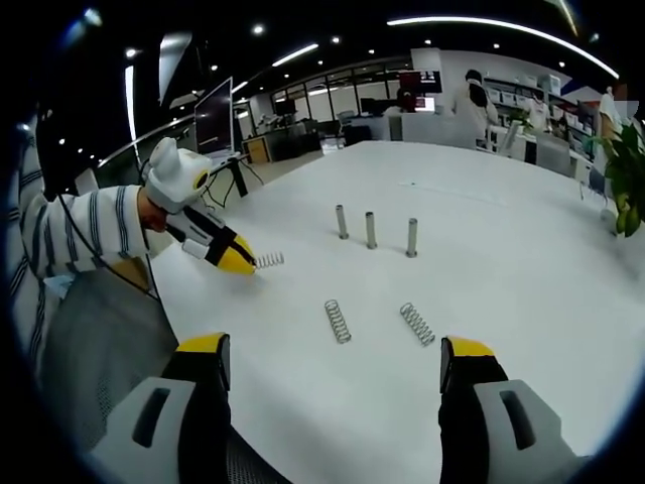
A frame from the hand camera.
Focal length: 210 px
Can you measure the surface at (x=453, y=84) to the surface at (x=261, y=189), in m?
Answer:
4.47 m
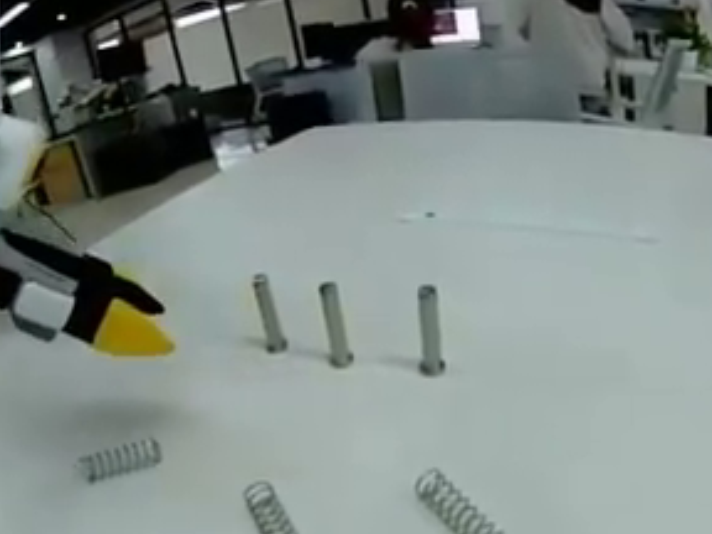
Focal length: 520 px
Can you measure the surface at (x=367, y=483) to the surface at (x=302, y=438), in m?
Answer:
0.05 m
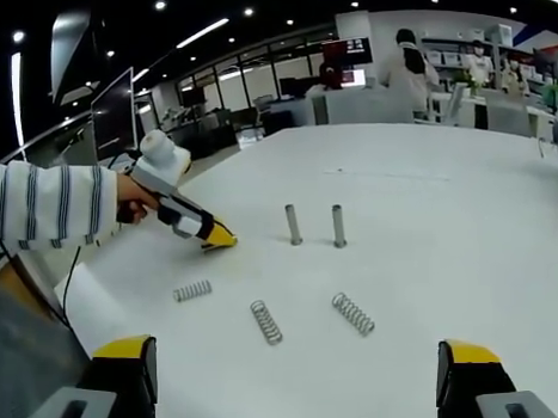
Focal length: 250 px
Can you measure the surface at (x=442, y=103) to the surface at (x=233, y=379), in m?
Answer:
2.99 m
